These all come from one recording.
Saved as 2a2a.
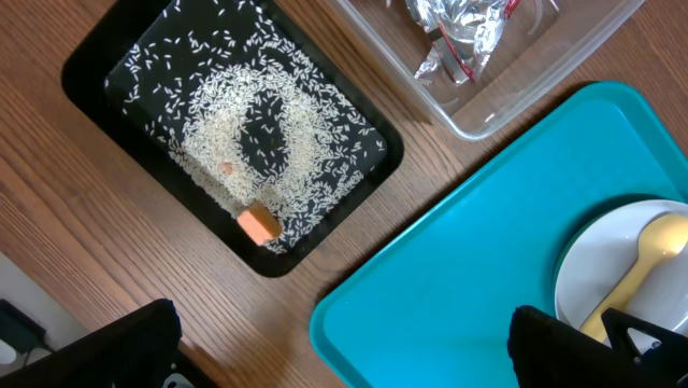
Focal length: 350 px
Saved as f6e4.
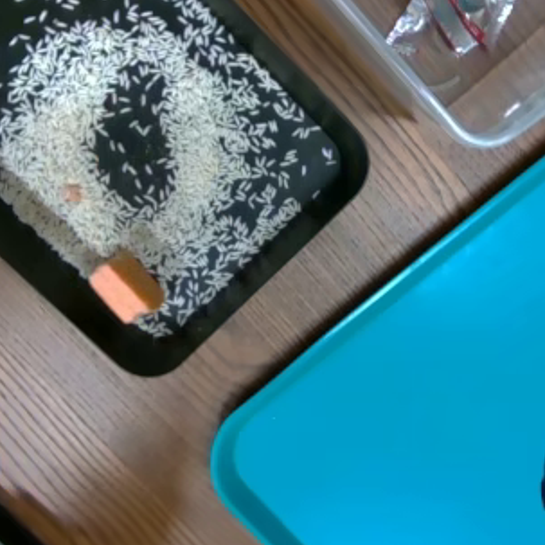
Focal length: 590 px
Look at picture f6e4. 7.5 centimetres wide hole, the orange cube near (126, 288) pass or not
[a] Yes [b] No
a

